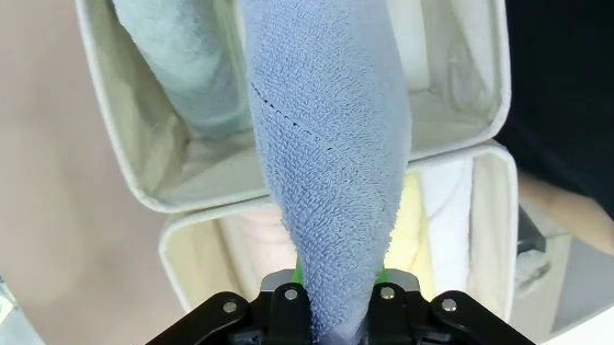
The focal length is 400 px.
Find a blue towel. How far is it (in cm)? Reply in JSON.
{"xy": [327, 94], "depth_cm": 11.4}
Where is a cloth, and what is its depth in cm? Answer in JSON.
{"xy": [171, 7], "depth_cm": 21.7}
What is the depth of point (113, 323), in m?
0.454
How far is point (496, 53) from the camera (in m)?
0.274
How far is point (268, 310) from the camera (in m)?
0.103
